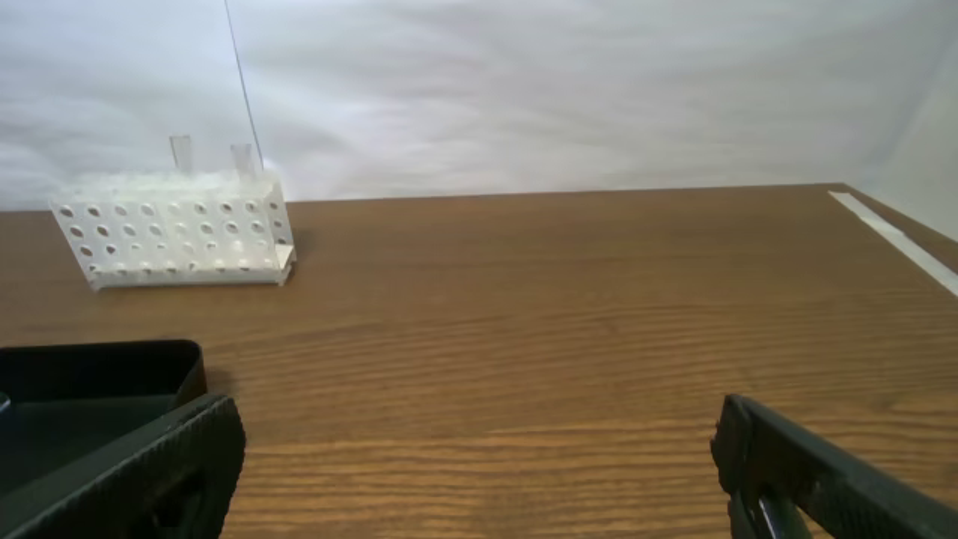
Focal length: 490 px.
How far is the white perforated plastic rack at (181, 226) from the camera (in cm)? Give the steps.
Actual size ≈ 18.6 cm
Edges: (73, 252), (285, 211)
Apparent size = √((285 − 73)² + (252 − 211)²) = 216 px
Depth = focal length × actual size ÷ apparent size = 490 × 18.6 ÷ 216 = 42.2 cm
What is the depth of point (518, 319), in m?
0.411
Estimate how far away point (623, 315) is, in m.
0.416
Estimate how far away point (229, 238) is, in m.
0.428
